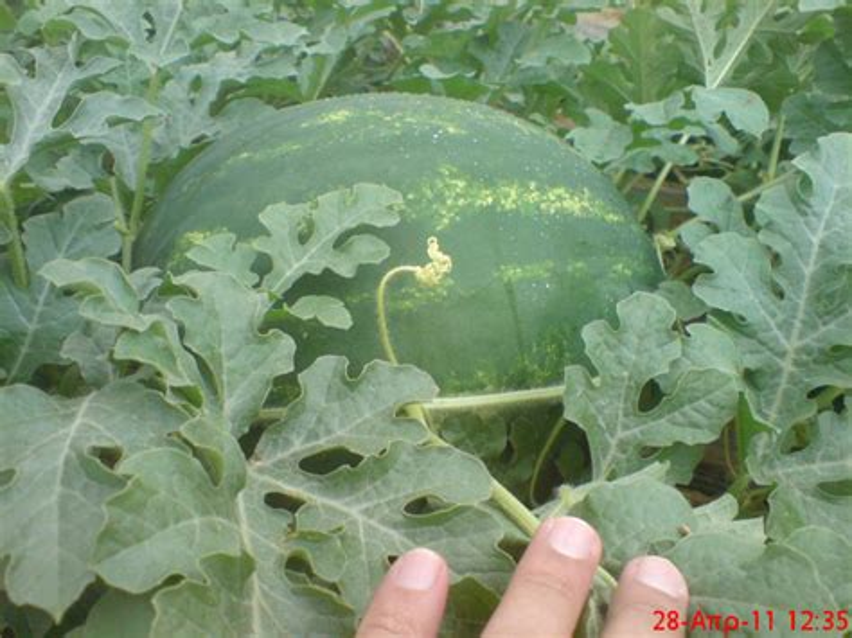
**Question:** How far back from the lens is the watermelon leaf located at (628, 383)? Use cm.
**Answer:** 96.3 centimeters

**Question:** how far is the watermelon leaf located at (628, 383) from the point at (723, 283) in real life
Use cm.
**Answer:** 11.8 centimeters

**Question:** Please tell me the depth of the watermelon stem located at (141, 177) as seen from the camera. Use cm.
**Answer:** 115.4 centimeters

